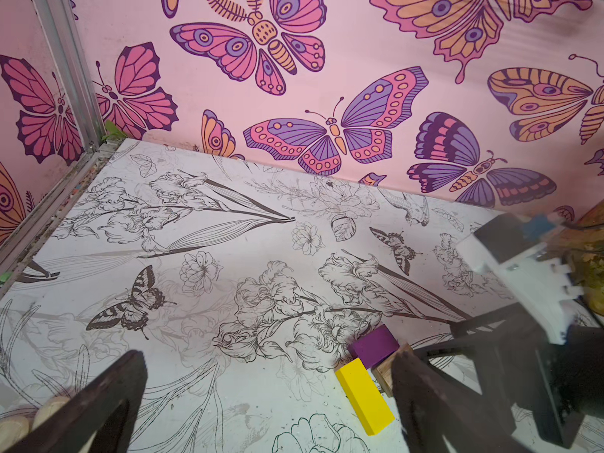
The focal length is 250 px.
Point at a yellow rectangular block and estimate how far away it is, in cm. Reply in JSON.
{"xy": [376, 416], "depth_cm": 26.0}
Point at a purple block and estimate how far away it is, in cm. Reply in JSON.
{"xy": [376, 346], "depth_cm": 30.9}
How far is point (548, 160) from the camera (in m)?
0.532
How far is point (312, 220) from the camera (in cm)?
44.7
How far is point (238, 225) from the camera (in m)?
0.409
